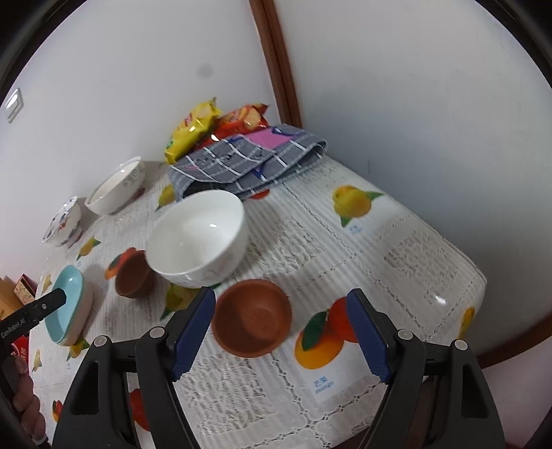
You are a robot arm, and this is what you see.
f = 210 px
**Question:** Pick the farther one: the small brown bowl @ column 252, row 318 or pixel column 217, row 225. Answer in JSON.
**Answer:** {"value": "pixel column 217, row 225"}

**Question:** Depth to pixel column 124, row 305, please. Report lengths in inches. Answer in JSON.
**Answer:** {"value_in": 8.9}

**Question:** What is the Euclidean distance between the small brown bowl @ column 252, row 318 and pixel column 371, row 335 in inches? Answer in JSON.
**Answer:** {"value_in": 5.4}

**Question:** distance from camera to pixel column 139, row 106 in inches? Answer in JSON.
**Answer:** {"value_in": 16.0}

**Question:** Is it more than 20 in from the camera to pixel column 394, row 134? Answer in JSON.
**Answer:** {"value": false}

